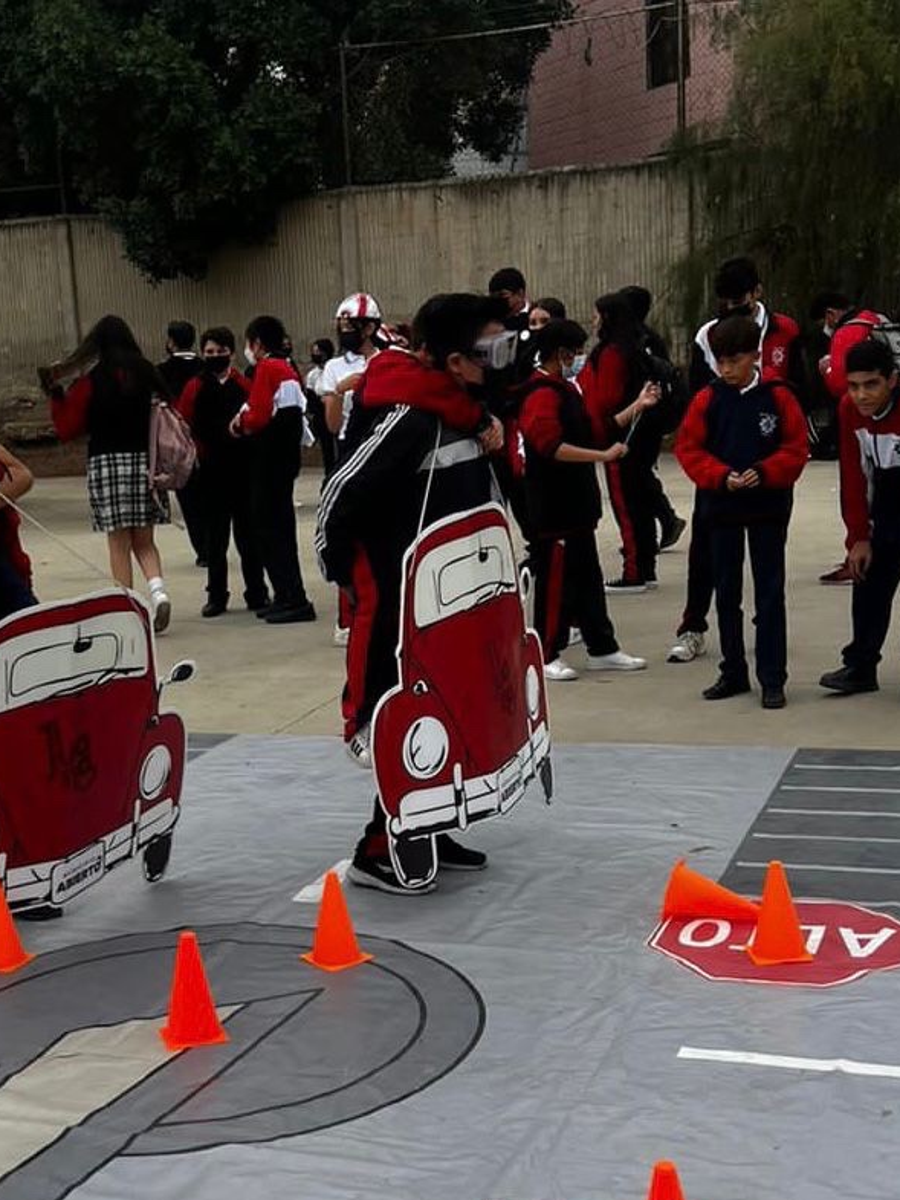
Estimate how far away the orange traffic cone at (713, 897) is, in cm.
511.7
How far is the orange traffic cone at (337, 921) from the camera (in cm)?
491.4
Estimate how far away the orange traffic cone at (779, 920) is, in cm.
475.8
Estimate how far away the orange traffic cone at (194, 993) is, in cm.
437.9
